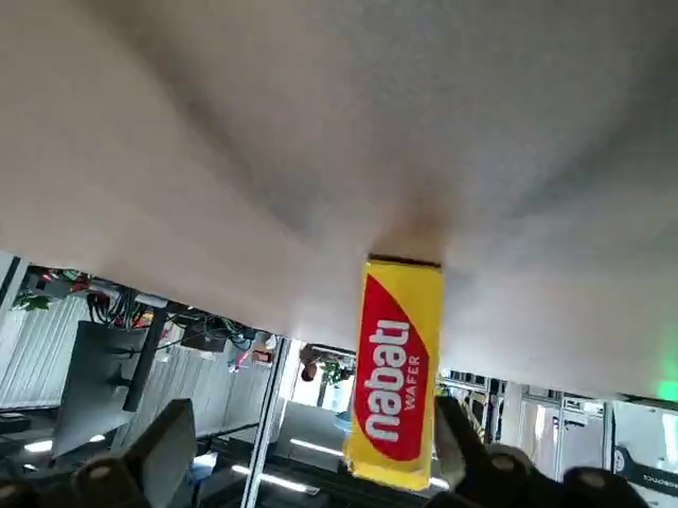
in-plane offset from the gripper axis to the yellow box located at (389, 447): 28 millimetres right, then 21 millimetres down
